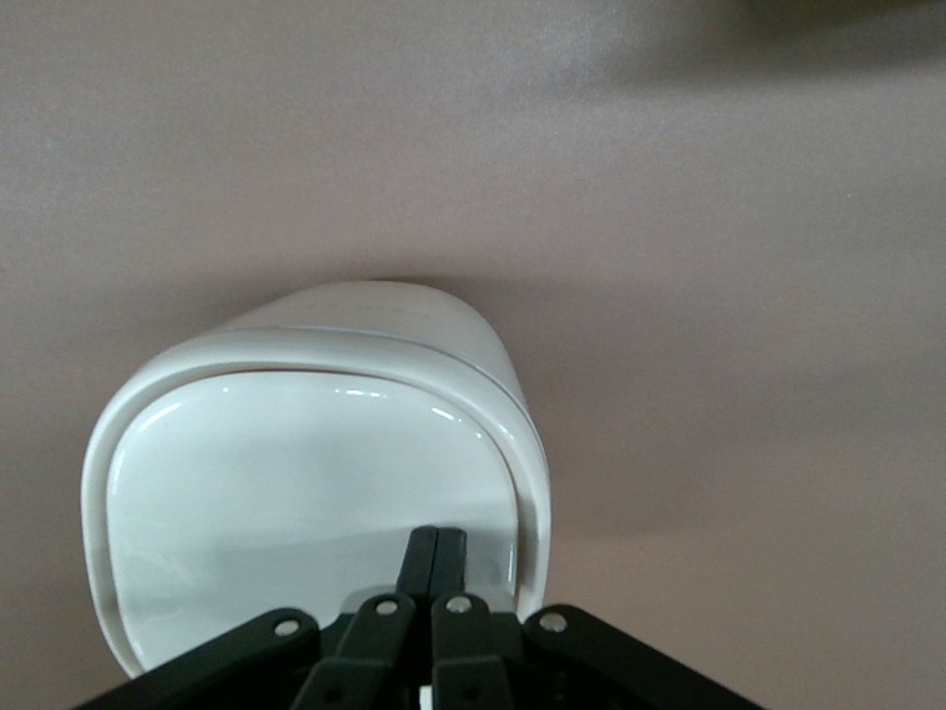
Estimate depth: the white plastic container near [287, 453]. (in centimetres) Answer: 15.0 cm
